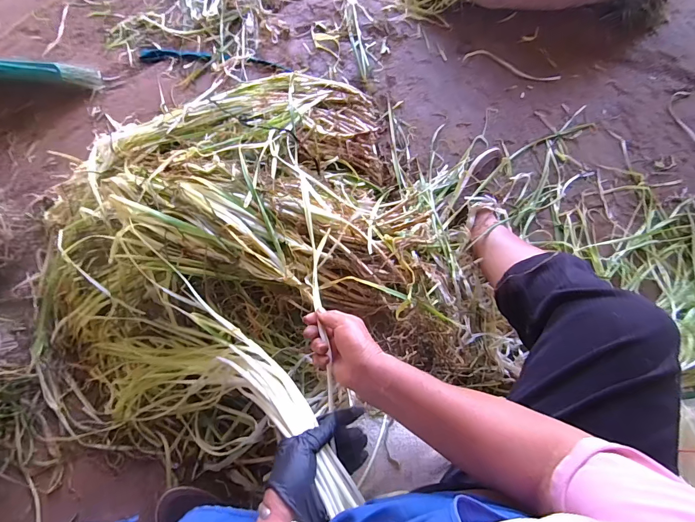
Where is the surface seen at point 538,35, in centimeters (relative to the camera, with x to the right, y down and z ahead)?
(57.2, -67.2, 107.3)

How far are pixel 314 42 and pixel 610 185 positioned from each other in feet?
2.97

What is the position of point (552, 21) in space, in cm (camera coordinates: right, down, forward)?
(59.7, -69.5, 104.5)

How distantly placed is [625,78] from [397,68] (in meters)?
0.68

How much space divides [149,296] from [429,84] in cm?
89.7

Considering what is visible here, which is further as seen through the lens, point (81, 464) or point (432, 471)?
point (81, 464)

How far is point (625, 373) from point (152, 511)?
76.4 centimetres

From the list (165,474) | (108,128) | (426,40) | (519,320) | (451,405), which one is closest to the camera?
(451,405)

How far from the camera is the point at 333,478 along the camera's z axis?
0.41m

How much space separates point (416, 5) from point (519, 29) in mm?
323

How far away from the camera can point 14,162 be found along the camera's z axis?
36.20 inches

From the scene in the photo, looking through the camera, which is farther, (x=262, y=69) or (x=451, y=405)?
(x=262, y=69)

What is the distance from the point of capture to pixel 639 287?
0.79 meters

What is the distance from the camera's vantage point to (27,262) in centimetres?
83.3

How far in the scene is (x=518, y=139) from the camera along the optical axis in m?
0.94

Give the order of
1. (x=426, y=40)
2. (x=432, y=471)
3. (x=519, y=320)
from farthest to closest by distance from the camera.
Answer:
1. (x=426, y=40)
2. (x=519, y=320)
3. (x=432, y=471)

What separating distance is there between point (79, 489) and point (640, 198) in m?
1.36

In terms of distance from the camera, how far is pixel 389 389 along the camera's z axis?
0.41 metres

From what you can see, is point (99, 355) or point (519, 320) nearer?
point (519, 320)

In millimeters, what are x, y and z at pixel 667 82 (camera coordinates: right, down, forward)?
(917, -510, 1030)

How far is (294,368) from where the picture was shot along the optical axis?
0.59 m

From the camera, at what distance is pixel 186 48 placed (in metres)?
1.06

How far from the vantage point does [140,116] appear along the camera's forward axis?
963mm
